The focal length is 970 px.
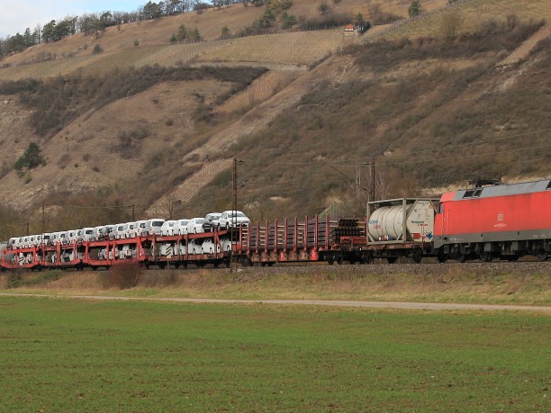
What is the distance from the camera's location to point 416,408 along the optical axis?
16.4 m

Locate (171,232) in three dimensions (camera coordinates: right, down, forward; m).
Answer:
(-7.82, 1.97, 72.31)

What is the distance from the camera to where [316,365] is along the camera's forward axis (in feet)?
74.5

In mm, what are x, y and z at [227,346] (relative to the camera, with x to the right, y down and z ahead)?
(-1381, 4032, 27603)

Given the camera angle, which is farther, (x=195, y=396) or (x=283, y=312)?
(x=283, y=312)

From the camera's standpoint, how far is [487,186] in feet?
158

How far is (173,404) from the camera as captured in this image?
16.7 meters

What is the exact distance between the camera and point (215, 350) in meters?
26.5

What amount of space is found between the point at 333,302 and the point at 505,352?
20893mm

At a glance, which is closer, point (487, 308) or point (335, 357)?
point (335, 357)

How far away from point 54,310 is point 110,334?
1648 cm

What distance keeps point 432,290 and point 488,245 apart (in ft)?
15.2

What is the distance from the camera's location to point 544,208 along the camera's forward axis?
144 ft

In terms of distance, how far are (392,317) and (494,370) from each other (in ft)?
50.9

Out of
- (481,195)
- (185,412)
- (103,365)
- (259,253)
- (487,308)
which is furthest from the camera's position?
(259,253)

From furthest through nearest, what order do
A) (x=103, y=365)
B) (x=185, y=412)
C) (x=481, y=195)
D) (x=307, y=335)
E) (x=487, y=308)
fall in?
(x=481, y=195) > (x=487, y=308) > (x=307, y=335) > (x=103, y=365) > (x=185, y=412)

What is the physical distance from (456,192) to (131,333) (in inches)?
891

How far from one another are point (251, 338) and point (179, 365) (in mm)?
7759

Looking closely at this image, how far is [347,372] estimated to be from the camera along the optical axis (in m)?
21.4

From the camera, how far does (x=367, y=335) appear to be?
30.4 meters

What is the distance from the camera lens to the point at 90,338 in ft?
100.0

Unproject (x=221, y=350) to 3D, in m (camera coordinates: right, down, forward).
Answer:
(-1.50, 3.98, 26.54)

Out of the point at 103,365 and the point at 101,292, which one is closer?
the point at 103,365
